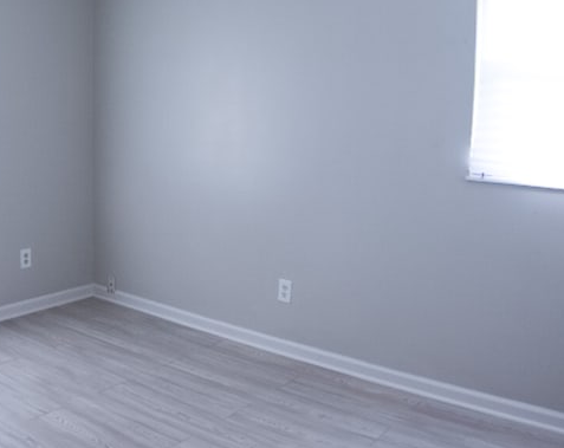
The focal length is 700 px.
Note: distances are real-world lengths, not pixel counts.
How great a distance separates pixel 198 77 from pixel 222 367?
1.70 m

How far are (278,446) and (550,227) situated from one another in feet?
4.92

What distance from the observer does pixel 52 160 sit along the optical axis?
180 inches

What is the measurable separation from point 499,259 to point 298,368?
122 centimetres

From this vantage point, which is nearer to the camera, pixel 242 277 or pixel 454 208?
pixel 454 208

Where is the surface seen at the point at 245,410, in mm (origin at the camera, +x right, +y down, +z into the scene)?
(-171, 868, 3297)

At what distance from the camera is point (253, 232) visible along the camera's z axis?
13.3 feet

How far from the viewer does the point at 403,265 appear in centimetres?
353

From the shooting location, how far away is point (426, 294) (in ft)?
11.4

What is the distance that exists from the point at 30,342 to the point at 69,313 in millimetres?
524

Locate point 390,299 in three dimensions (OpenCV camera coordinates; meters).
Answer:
(0.55, 0.38, 3.59)

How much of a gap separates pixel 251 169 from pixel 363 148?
74 centimetres

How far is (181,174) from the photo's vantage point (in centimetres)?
434

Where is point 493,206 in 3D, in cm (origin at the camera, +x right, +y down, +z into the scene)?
(96, -8, 324)

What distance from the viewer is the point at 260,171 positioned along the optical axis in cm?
397

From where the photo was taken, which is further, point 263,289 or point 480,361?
point 263,289

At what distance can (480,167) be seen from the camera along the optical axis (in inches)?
129

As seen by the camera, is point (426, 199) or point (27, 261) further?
point (27, 261)

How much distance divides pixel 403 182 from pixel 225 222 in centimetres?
118

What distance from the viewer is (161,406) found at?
331 centimetres

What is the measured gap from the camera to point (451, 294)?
341 cm
